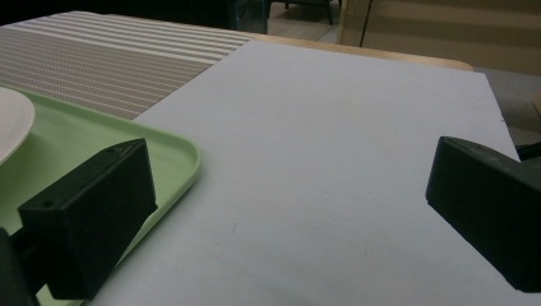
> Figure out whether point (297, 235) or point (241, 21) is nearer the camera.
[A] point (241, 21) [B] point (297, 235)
[B]
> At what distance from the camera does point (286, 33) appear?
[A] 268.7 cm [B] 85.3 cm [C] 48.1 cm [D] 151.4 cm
[A]
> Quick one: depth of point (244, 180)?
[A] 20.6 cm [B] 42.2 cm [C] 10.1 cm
[A]
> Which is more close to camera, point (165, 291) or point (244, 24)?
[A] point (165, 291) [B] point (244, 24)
[A]
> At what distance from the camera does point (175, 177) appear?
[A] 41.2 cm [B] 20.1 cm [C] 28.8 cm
[B]
